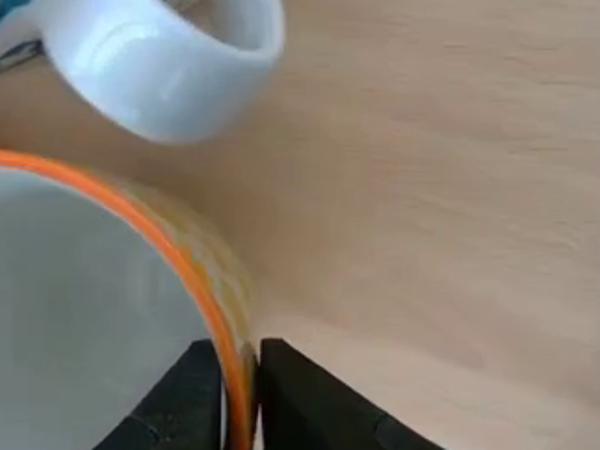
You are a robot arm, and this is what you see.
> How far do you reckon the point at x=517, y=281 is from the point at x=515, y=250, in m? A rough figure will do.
0.01
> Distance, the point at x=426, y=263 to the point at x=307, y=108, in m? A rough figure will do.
0.05
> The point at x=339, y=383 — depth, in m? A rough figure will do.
0.09
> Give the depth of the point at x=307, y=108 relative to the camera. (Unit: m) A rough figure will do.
0.17
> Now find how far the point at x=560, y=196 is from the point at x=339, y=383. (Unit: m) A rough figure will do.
0.10
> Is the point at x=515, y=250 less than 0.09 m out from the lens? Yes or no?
no
